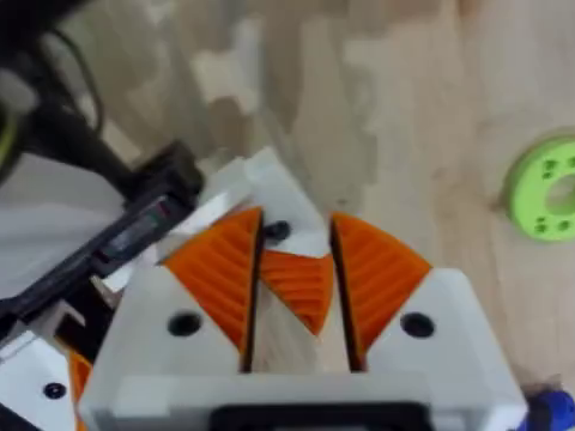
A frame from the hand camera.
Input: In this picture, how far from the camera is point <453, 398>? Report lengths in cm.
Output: 10.0 cm
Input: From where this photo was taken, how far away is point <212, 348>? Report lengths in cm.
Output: 11.4 cm
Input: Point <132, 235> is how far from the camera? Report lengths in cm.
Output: 16.3 cm
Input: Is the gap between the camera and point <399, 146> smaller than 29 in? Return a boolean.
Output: true
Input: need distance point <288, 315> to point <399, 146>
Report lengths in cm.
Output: 19.3 cm
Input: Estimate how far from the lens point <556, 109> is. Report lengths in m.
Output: 0.343 m
